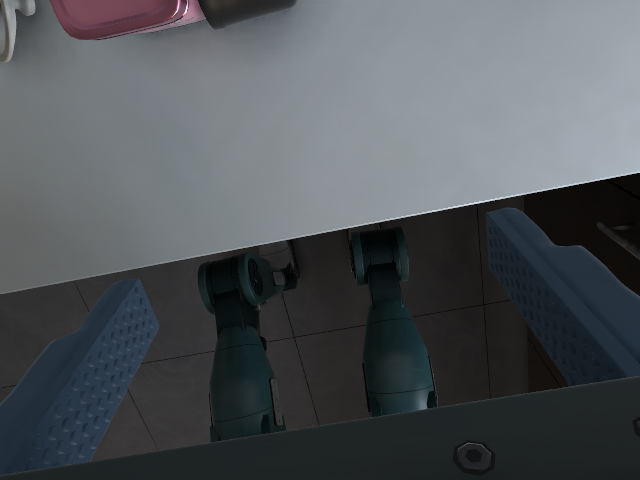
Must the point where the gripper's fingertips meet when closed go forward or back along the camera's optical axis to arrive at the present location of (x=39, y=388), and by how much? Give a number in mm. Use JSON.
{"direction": "back", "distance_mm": 45}

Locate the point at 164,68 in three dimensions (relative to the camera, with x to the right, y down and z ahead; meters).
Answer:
(-0.132, -0.146, 0.400)

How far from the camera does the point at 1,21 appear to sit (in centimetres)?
33.4

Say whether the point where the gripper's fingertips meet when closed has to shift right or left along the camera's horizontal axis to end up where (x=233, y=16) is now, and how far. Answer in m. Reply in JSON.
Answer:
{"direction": "left", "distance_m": 0.059}

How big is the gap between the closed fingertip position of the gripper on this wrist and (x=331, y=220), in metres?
0.309

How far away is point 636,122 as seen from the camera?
42.0 cm

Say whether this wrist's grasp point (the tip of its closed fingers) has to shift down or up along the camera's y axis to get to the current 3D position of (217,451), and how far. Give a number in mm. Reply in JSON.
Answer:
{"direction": "down", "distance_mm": 18}

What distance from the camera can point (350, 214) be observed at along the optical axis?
0.457m

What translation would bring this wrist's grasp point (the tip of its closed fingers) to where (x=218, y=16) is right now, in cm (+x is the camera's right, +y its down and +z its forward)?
(-6.9, -16.7, 17.7)

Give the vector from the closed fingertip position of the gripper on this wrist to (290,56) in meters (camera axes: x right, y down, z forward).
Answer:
(-0.023, -0.165, 0.244)

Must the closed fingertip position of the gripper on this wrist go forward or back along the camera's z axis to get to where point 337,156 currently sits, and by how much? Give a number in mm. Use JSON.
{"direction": "forward", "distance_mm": 280}

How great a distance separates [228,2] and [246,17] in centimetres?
2.1

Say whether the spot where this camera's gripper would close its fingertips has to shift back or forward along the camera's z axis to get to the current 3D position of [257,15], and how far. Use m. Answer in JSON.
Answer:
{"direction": "forward", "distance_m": 0.189}

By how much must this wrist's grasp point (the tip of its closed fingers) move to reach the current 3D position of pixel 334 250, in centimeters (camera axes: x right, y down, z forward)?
(4.4, 2.0, 121.6)

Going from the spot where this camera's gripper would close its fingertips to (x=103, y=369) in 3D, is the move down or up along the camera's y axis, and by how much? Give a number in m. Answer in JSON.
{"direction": "down", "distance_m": 0.024}

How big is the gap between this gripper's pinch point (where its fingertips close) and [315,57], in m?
0.294

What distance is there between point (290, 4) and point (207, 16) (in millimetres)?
59

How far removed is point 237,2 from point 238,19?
0.061 feet

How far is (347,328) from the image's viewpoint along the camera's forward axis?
1.486 m

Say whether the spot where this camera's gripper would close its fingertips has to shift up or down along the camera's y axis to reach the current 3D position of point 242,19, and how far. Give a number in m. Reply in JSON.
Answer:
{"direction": "up", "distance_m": 0.171}
